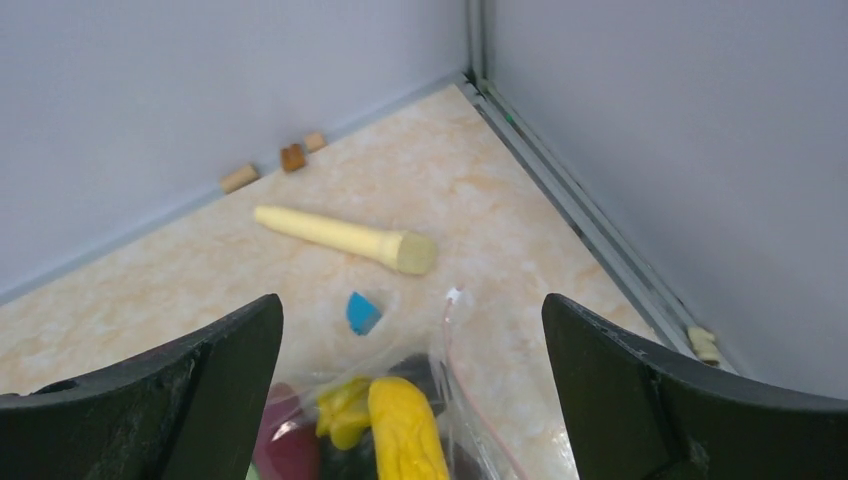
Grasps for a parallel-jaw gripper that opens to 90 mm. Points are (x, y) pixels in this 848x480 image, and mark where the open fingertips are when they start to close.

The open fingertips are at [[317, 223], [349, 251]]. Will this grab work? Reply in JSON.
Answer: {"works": false, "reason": "too_narrow"}

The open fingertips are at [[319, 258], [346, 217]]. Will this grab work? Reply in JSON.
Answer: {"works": true}

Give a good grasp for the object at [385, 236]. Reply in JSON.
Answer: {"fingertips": [[319, 259], [377, 223]]}

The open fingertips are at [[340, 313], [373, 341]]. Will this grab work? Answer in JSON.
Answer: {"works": true}

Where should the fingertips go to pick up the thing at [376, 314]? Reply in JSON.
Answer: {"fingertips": [[343, 334], [380, 300]]}

